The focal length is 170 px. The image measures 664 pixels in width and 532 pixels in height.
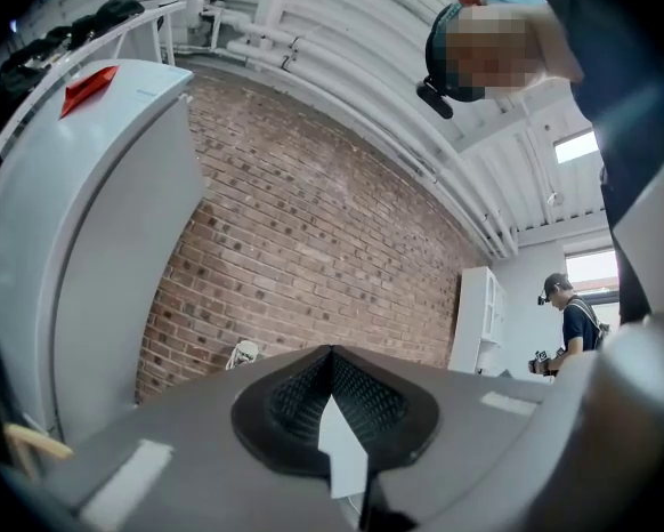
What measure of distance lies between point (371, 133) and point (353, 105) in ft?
1.040

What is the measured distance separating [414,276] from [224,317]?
1.243 meters

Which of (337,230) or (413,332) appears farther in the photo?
(413,332)

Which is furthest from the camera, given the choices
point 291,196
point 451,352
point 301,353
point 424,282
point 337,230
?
point 451,352

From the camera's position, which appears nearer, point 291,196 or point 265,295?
point 265,295

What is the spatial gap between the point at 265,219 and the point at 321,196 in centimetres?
35.2

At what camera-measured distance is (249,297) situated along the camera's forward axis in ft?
2.410

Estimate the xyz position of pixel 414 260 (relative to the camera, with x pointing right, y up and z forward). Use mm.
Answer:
(631, 39, 1253)

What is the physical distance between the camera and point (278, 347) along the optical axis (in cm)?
76.3

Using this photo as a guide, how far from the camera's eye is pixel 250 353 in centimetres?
60.6

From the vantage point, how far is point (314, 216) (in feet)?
3.037

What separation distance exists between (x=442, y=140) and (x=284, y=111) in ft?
3.697

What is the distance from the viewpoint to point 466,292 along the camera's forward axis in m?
1.401

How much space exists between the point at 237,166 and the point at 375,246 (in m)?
0.931

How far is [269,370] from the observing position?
7.5 centimetres

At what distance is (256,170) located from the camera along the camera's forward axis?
2.643 ft

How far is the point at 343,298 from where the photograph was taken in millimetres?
948

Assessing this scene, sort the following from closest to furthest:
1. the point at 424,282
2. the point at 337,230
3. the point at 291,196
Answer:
the point at 291,196 → the point at 337,230 → the point at 424,282

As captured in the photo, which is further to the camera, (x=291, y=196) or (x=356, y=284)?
(x=356, y=284)

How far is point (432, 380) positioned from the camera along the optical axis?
0.062 m

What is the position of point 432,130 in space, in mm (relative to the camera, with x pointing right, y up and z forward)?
(705, 934, 920)

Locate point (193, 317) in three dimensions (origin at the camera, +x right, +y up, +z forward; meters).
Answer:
(-0.602, -0.228, 0.614)

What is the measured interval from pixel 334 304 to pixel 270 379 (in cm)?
86.6
